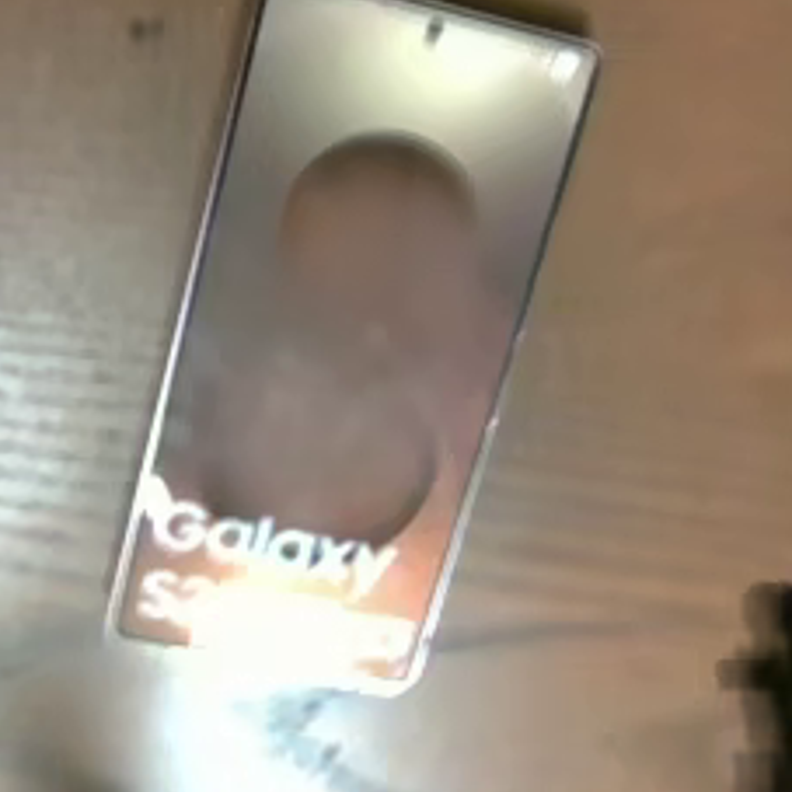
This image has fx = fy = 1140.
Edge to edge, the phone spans 79 mm.
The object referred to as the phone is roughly 167 mm long.
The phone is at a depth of 247 mm.
